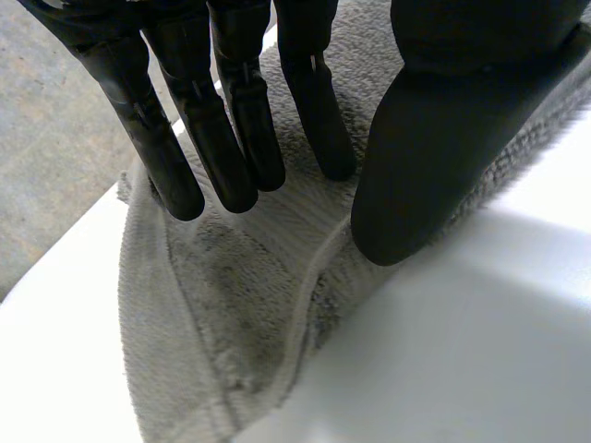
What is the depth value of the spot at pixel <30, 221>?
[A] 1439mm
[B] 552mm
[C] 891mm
[B] 552mm
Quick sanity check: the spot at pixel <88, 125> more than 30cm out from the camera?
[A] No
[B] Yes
[B] Yes
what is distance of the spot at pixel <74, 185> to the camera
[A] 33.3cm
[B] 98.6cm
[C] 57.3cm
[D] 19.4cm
[C] 57.3cm
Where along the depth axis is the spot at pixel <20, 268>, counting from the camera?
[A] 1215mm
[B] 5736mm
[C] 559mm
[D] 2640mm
[C] 559mm
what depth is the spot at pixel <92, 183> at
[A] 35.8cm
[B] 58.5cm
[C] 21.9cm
[B] 58.5cm
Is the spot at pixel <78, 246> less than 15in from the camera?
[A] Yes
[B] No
[B] No
